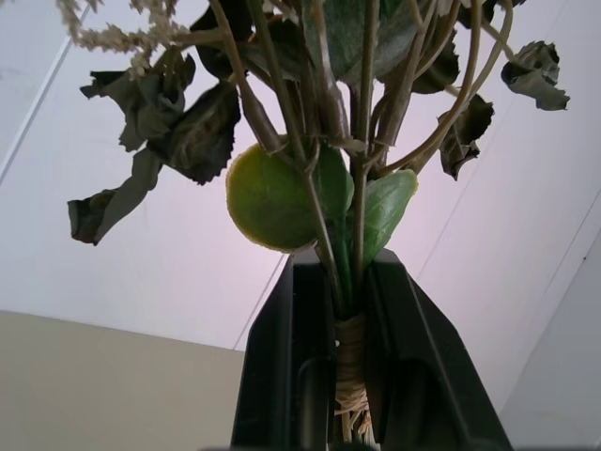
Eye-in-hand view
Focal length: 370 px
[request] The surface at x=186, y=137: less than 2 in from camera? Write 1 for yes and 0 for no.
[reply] 0
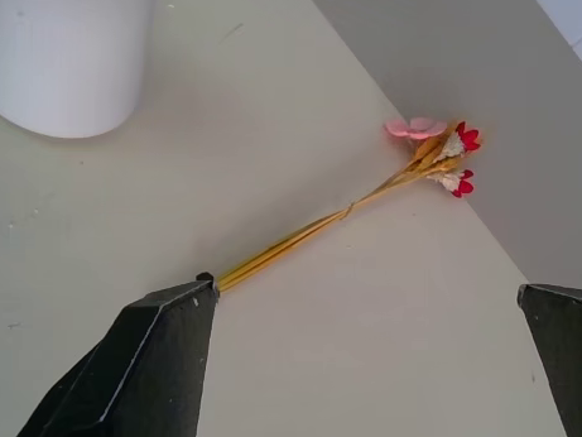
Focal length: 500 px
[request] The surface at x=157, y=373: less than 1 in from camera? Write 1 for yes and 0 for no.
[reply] 0
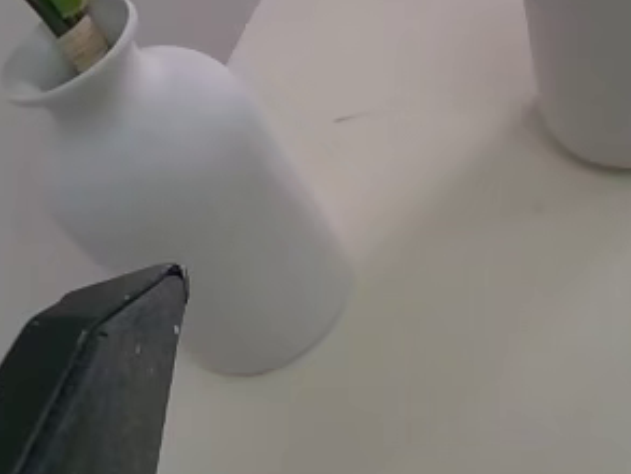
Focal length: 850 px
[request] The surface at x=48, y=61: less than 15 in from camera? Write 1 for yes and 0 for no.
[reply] 1
